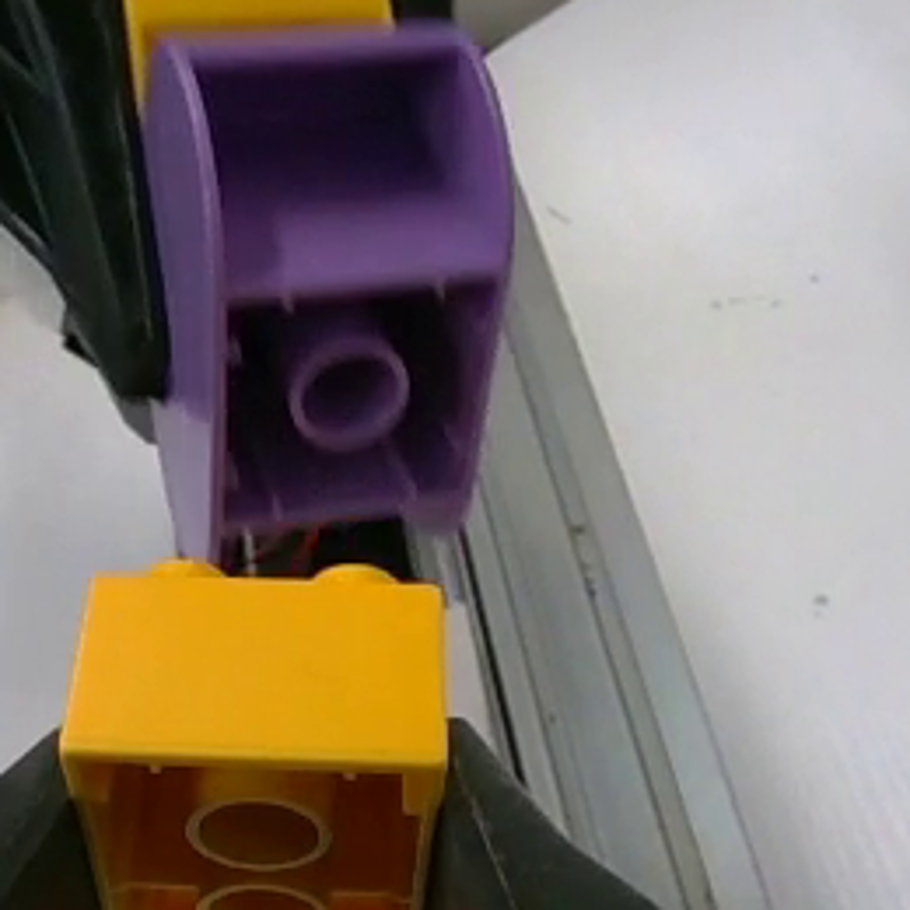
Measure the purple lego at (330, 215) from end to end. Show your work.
Real size ~ 5.2 cm
Endpoints: (322, 30), (344, 520)
Size in pixels = sqrt((344 - 322)**2 + (520 - 30)**2) = 490 px
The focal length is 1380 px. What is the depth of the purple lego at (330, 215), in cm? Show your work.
Distance from the camera = focal length * real size / size in pixels = 1380 * 5.2 / 490 = 14.6 cm
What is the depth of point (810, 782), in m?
0.393
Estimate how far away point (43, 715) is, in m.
0.610
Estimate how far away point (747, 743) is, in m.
0.410
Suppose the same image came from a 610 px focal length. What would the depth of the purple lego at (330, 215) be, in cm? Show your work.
Distance from the camera = focal length * real size / size in pixels = 610 * 5.2 / 490 = 6.5 cm
